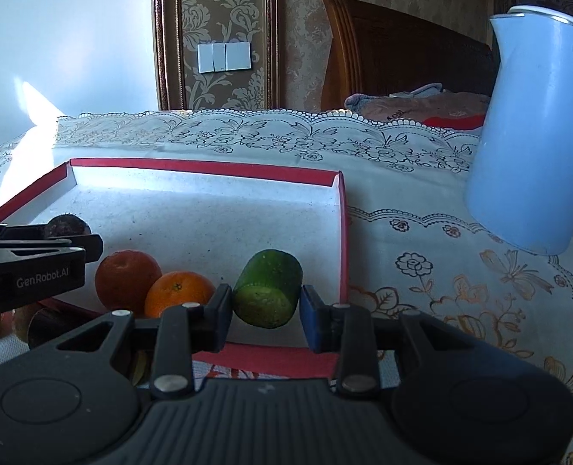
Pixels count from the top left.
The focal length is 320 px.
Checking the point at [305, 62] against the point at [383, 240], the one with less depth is the point at [383, 240].
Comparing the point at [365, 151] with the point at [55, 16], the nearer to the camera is the point at [365, 151].
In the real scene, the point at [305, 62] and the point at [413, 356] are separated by 46.8 inches, point to point.
